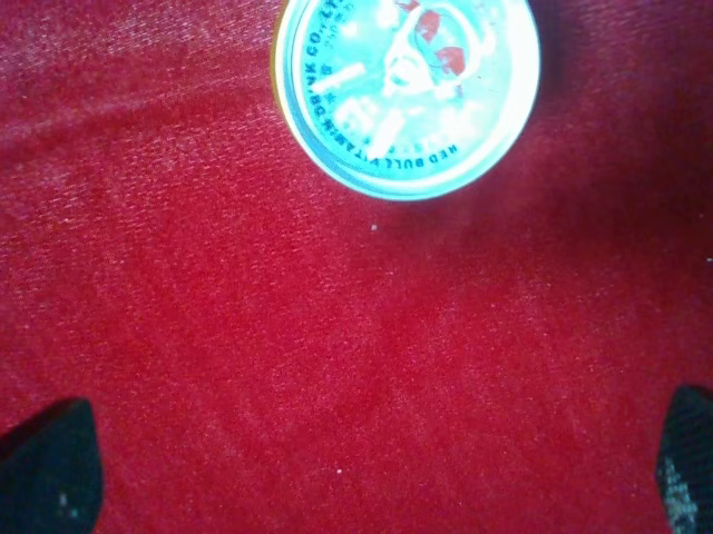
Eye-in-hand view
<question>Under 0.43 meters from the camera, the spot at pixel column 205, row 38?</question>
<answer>yep</answer>
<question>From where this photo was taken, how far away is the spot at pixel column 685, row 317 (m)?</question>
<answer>0.278 meters</answer>
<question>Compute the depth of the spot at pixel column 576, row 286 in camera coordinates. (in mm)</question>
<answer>272 millimeters</answer>
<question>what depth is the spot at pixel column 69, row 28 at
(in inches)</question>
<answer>9.2 inches</answer>
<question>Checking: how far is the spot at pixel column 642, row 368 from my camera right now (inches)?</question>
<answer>11.3 inches</answer>
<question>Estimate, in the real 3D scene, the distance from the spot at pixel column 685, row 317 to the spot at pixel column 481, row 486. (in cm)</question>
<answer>11.4 centimeters</answer>
